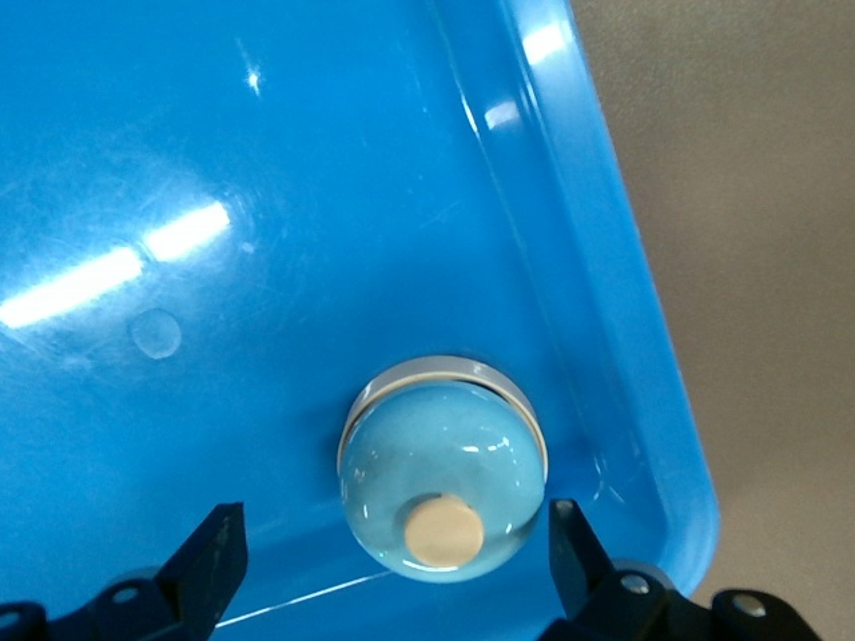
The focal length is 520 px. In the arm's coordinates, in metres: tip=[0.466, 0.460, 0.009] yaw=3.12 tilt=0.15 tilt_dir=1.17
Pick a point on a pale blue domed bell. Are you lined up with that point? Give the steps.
Pale blue domed bell: at (445, 485)
Where the gripper would land: (396, 510)
Error right in the picture ≈ 0.016 m
Error up in the picture ≈ 0.025 m
Picture right, in the arm's axes = (cos(yaw), sin(yaw)) = (cos(3.12), sin(3.12)) = (-1.000, 0.022)
Picture up, in the arm's axes = (-sin(yaw), cos(yaw)) = (-0.022, -1.000)
Move = error right * picture right + error up * picture up = 0.016 * (-1.000, 0.022) + 0.025 * (-0.022, -1.000) = (-0.017, -0.025) m
Goal = tip + move = (0.466, 0.460) + (-0.017, -0.025) = (0.449, 0.435) m
Distance to move = sqrt((-0.017)^2 + (-0.025)^2) = 0.030 m
Lined up (within 0.02 m)? 0.030 >= 0.02, so no
